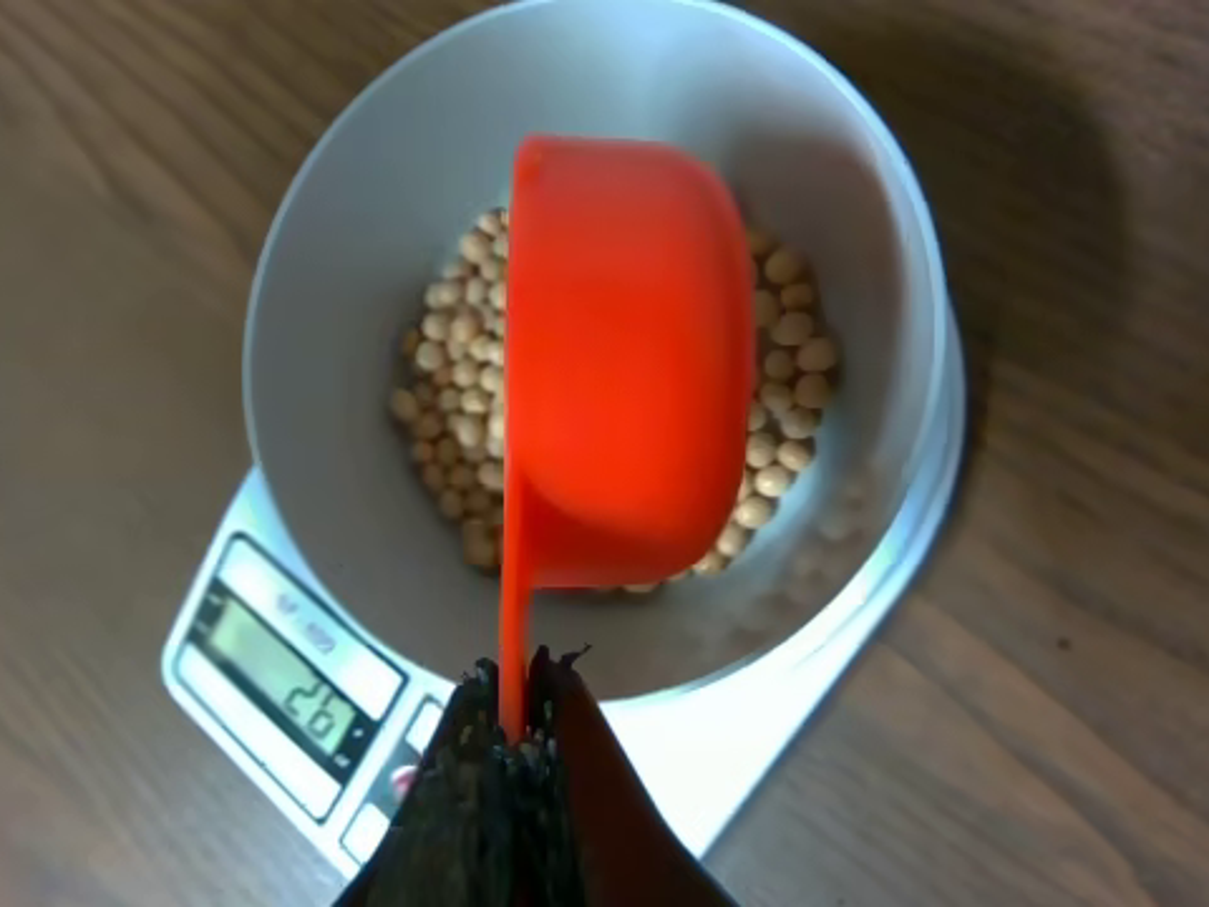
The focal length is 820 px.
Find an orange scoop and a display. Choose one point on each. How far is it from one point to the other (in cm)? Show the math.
Orange scoop: at (630, 379), depth ≈ 9.2 cm
Display: at (243, 641), depth ≈ 23.5 cm
Gap across the image ≈ 10.8 cm
Depth gap = 23.5 - 9.2 = 14.3 cm
Total distance = sqrt(gap across the image^2 + depth gap^2) = sqrt(10.8^2 + 14.3^2) = 17.9 cm
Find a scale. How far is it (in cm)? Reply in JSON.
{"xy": [316, 706], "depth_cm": 22.5}
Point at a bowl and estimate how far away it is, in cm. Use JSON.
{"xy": [668, 71], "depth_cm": 13.9}
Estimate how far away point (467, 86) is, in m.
0.15
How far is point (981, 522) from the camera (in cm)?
18.3
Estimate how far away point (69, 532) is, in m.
0.29
